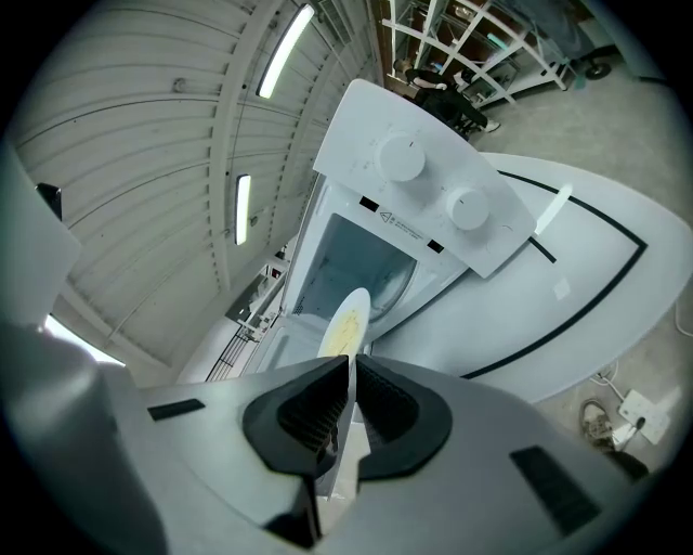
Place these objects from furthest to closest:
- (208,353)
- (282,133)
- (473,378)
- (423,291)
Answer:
(208,353) > (282,133) > (423,291) > (473,378)

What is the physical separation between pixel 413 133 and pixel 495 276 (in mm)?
197

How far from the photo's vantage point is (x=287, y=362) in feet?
1.049

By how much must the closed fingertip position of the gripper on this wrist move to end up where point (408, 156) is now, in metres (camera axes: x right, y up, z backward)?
(0.054, 0.146, 0.000)

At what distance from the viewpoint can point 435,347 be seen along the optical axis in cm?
22.1

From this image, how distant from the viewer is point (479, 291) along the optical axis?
19.2cm

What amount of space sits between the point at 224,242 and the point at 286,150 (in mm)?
2108

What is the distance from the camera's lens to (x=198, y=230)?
69.22 inches

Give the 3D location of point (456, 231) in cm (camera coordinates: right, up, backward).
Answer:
(11.2, 4.6, -14.9)

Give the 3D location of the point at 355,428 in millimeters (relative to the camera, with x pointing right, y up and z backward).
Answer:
(17, -333, -280)

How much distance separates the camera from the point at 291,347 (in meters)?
0.344

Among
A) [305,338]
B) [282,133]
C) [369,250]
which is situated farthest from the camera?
[282,133]

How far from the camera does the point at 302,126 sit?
242.9 cm

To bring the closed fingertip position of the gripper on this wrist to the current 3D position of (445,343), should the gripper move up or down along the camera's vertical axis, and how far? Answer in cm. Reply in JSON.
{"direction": "down", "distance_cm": 4.5}

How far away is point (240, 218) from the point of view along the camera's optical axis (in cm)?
205.7

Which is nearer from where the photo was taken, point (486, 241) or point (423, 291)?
point (486, 241)

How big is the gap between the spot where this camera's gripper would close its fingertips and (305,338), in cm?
29.0

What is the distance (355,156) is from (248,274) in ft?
12.518

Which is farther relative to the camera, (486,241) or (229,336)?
(229,336)

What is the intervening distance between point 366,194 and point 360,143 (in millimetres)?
47

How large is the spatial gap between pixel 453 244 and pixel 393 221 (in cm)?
7.5

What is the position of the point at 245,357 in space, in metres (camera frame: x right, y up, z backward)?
(-2.468, -1.950, -3.314)

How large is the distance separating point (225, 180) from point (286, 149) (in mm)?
1524

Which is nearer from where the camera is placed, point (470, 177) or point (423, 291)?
point (470, 177)

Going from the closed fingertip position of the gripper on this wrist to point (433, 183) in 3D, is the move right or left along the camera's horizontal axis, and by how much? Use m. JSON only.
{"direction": "right", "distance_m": 0.085}

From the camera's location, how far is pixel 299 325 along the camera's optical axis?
1.231 ft

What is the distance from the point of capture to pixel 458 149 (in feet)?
0.333
